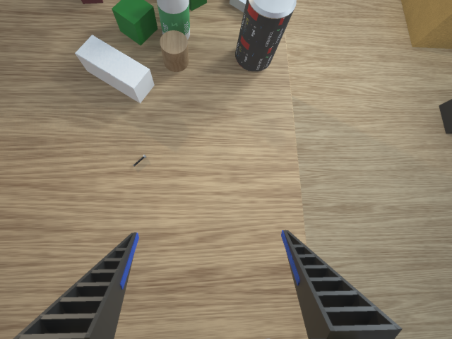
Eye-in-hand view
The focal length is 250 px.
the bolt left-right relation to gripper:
Left
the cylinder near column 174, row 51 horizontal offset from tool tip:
Left: 5.2 centimeters
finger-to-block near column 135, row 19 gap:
39.2 centimeters
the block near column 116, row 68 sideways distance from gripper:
Left: 13.8 centimeters
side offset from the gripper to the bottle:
Left: 5.1 centimeters
